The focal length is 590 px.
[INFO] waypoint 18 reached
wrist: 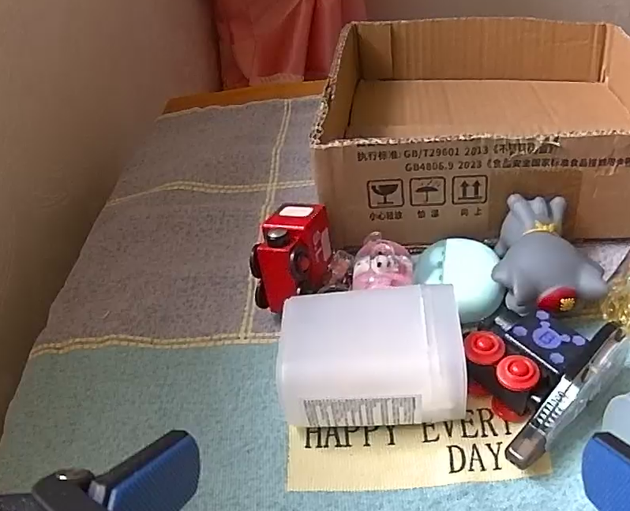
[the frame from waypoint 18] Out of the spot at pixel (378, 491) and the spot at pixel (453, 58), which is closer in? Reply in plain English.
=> The spot at pixel (378, 491) is closer.
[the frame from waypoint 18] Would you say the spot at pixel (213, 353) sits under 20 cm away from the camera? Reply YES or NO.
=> NO.
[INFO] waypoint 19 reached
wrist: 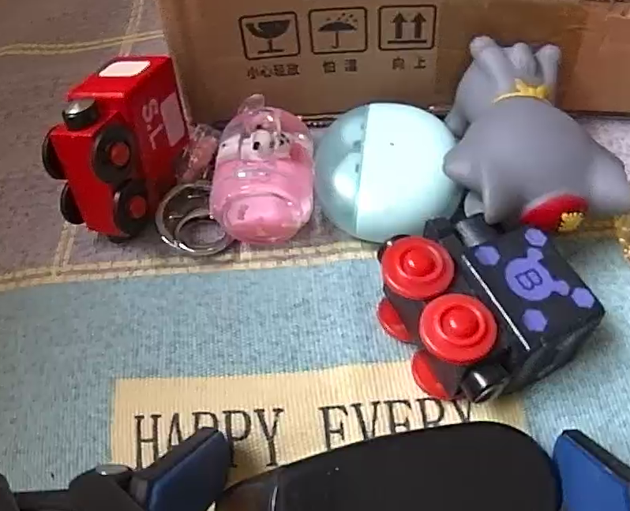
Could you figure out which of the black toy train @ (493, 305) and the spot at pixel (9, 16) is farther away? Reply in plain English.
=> The more distant is the spot at pixel (9, 16).
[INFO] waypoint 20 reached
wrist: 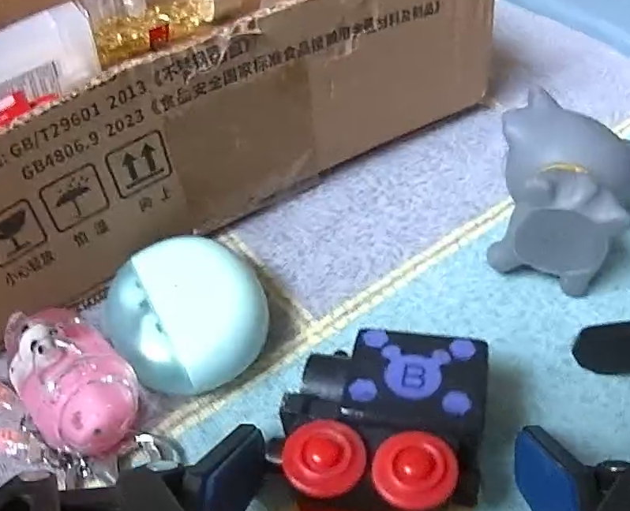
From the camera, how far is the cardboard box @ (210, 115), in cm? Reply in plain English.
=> It's roughly 19.1 cm from the lens.
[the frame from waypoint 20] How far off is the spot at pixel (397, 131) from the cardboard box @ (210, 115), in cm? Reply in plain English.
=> ~8.8 cm
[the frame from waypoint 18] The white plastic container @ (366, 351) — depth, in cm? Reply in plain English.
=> I'd estimate 25.1 cm.
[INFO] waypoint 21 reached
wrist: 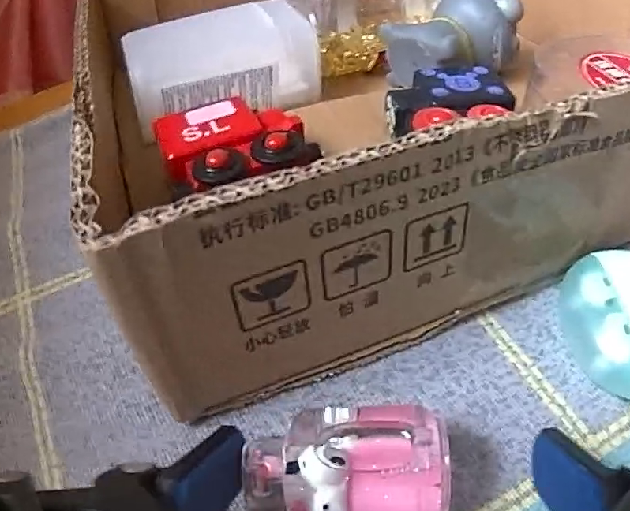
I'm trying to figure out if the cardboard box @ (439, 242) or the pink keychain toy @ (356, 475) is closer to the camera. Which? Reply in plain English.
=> The closer one is the pink keychain toy.
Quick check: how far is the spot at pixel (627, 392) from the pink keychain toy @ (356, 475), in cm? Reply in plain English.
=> It comes to 9.6 cm.
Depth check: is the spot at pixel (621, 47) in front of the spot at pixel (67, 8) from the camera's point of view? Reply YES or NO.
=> YES.
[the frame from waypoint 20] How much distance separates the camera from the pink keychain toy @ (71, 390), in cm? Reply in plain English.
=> Maybe 15.4 cm.
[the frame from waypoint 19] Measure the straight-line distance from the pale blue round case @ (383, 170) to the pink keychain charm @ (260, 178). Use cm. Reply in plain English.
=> They're about 3.9 cm apart.
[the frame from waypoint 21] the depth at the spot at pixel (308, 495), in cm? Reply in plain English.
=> The spot at pixel (308, 495) sits about 12.6 cm away.
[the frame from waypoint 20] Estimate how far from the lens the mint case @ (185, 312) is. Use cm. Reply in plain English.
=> Its depth is about 17.2 cm.
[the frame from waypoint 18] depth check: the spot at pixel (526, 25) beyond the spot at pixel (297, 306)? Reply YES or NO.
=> YES.
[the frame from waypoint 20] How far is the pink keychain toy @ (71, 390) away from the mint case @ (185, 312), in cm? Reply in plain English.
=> Around 4.1 cm, point to point.
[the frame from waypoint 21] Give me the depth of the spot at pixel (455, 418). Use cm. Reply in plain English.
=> Close to 16.9 cm.
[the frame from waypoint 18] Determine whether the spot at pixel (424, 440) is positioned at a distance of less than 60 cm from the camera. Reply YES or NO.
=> YES.
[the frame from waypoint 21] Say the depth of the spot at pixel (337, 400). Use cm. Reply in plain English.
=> Roughly 17.5 cm.
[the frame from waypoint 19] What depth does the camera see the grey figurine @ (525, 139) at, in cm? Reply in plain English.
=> Its depth is about 16.6 cm.
